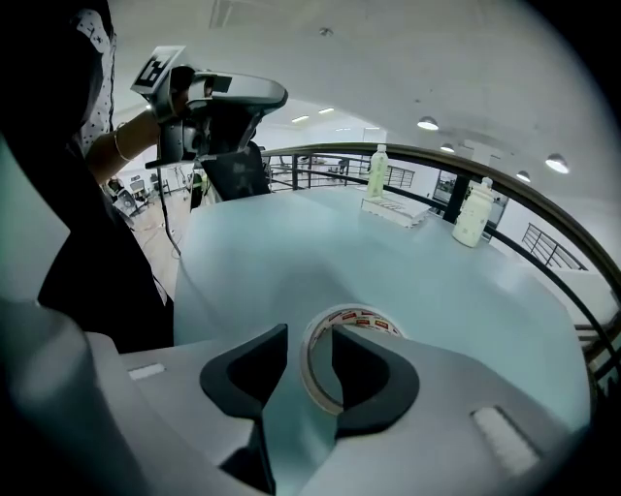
* **closer to viewer the spot at 203,309 vs the spot at 377,260:** the spot at 203,309
* **range to the spot at 323,309:** 167 millimeters
* **the spot at 295,363 vs the spot at 271,305 farther:** the spot at 271,305
